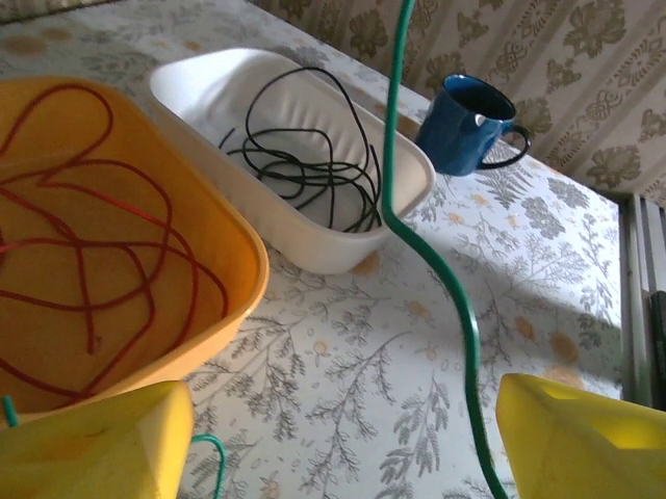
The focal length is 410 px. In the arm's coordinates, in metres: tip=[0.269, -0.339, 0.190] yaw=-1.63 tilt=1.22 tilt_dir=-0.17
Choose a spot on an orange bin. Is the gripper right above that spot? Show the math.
Orange bin: at (135, 272)
Spot straight below the gripper: below the picture
Offset right in the picture ~ -0.105 m
Offset up in the picture ~ 0.141 m
Picture right, in the arm's axes = (cos(yaw), sin(yaw)) = (cos(-1.63), sin(-1.63)) = (-0.059, -0.998)
Picture up, in the arm's axes = (-sin(yaw), cos(yaw)) = (0.998, -0.059)
Move = offset right * picture right + offset up * picture up = -0.105 * (-0.059, -0.998) + 0.141 * (0.998, -0.059) = (0.147, 0.096) m
Goal = tip + move = (0.269, -0.339) + (0.147, 0.096) = (0.416, -0.243) m
Distance to move = sqrt(0.147**2 + 0.096**2) = 0.176 m
Lined up (within 0.02 m)? 0.176 >= 0.02, so no
